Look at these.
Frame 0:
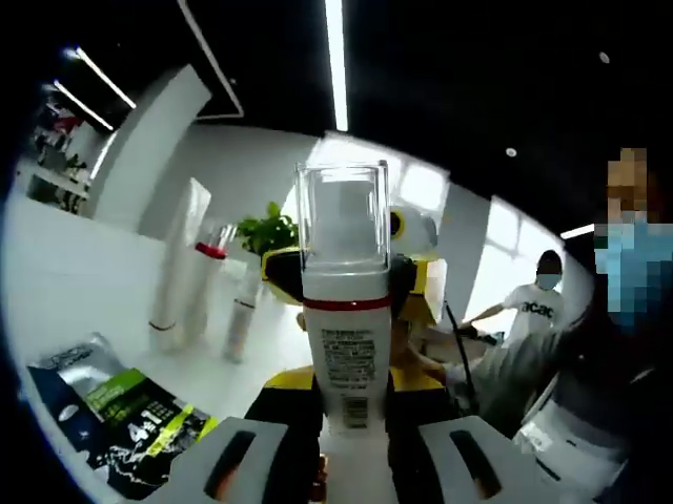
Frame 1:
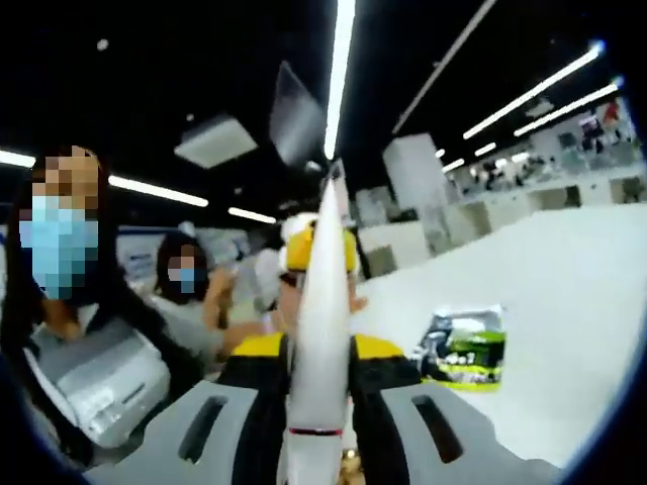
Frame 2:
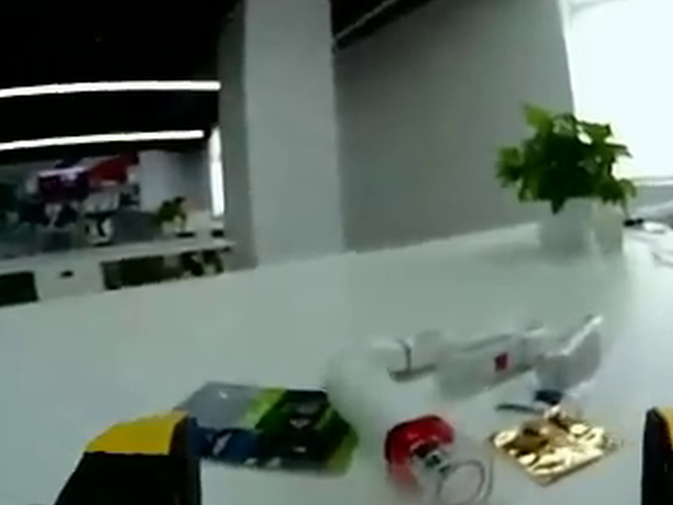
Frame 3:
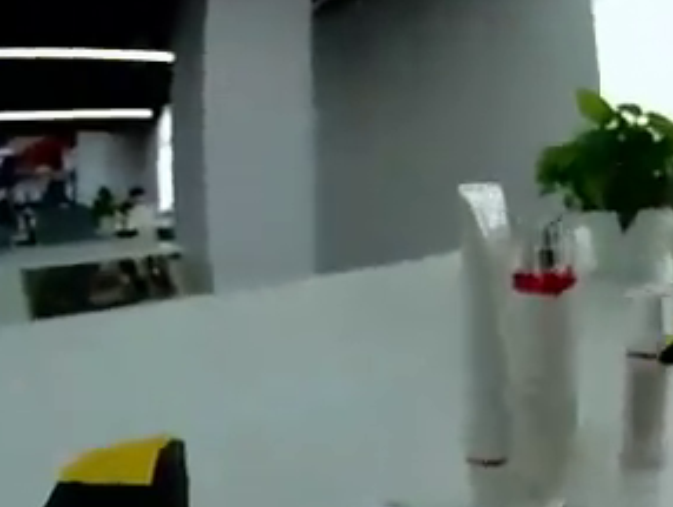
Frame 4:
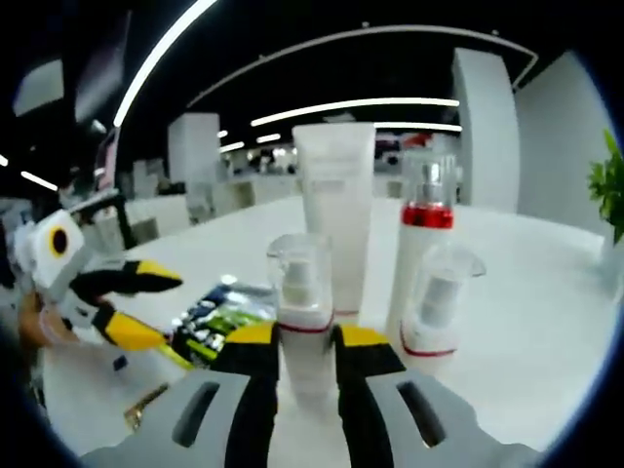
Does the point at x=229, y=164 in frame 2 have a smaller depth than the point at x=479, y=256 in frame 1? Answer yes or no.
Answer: No.
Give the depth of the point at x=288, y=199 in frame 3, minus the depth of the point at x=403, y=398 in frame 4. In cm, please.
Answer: 303.9
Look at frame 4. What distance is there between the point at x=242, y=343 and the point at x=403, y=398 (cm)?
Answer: 7.1
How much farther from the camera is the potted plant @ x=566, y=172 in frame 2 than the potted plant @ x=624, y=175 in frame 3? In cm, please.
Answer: 13.3
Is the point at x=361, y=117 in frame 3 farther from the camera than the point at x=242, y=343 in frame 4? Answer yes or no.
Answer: Yes.
